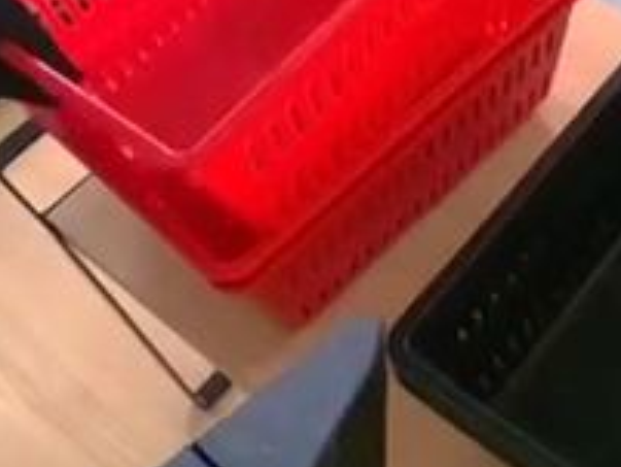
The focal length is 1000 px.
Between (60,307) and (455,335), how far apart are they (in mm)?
314

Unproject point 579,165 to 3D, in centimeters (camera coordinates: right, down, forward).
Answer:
(7.9, -2.0, 28.4)

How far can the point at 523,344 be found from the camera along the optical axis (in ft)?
0.986

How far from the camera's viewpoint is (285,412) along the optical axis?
0.267ft

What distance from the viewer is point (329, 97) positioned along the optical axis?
289mm

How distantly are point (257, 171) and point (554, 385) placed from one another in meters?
0.109

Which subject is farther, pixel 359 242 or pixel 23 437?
pixel 23 437

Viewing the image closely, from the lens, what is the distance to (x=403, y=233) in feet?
1.150

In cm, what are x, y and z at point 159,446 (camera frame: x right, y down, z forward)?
(-6.8, 9.8, 48.3)

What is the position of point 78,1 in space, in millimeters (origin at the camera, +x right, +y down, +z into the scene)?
(-82, -84, 372)

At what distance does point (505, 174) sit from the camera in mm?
353

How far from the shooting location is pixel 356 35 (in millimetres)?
282

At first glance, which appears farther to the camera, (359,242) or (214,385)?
(214,385)

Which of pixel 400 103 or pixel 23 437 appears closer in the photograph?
pixel 400 103

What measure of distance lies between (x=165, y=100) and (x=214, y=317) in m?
0.094

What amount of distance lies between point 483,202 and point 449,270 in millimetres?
89

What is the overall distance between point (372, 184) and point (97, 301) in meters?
0.258

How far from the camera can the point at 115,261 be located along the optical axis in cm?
36.3

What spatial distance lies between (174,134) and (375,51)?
0.363 feet

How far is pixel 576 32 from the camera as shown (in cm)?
38.5

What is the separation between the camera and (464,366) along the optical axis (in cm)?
28.2
